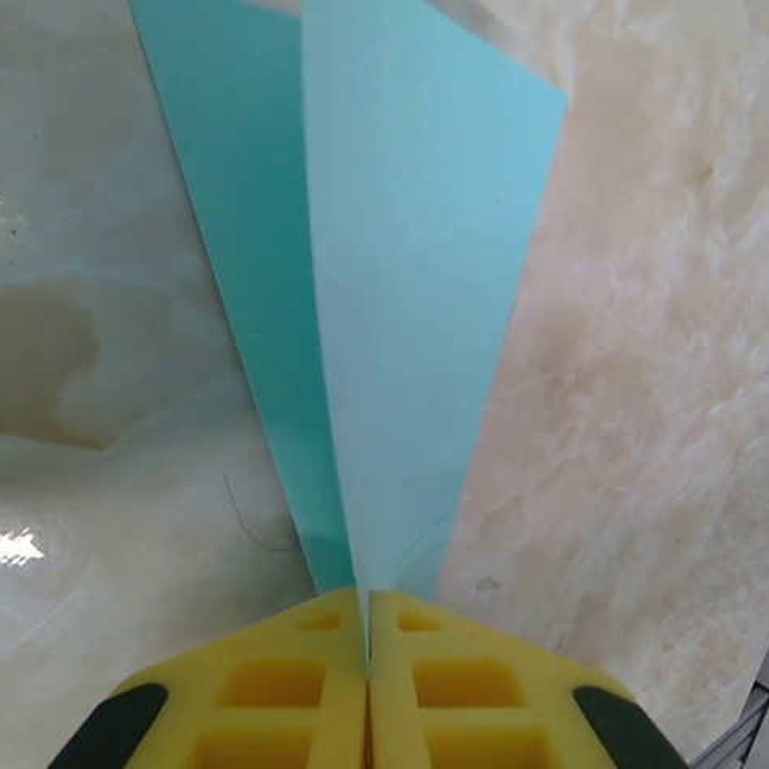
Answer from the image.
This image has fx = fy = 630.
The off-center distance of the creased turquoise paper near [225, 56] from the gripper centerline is 2.4 cm left.
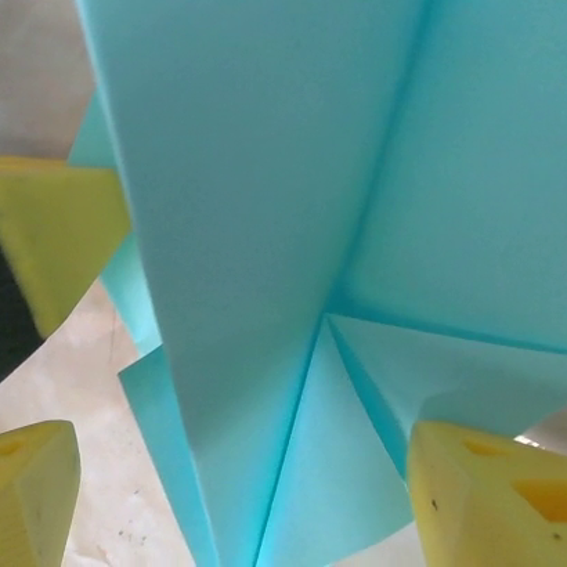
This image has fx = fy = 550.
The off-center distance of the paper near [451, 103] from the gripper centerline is 3.6 cm right.
